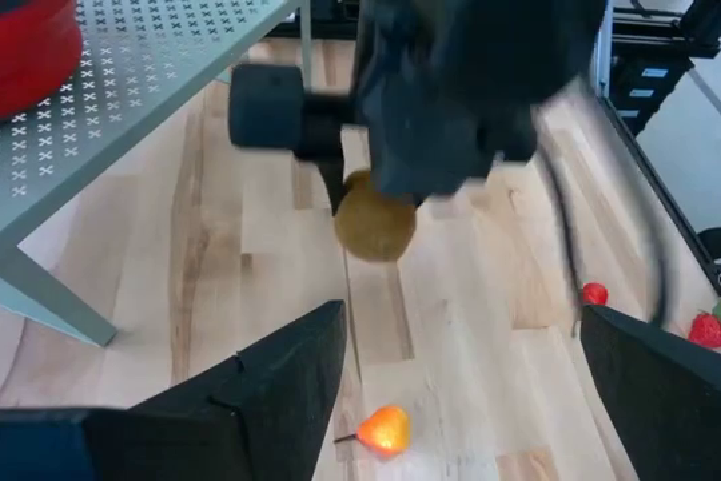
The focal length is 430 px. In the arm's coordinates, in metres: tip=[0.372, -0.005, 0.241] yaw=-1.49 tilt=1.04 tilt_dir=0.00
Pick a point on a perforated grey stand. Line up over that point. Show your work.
Perforated grey stand: at (163, 44)
Spot straight below the gripper: below the image
Error right in the image ≈ -0.181 m
Error up in the image ≈ 0.230 m
Image right, in the arm's axes = (cos(yaw), sin(yaw)) = (cos(-1.49), sin(-1.49)) = (0.081, -0.997)
Image up, in the arm's axes = (-sin(yaw), cos(yaw)) = (0.997, 0.081)
Move = error right × image right + error up × image up = -0.181 × (0.081, -0.997) + 0.230 × (0.997, 0.081) = (0.215, 0.199) m
Goal = tip + move = (0.372, -0.005) + (0.215, 0.199) = (0.587, 0.194) m
Distance to move = √(0.215² + 0.199²) = 0.293 m
Lined up before the move (within 0.02 m)? 0.293 ≥ 0.02, so no
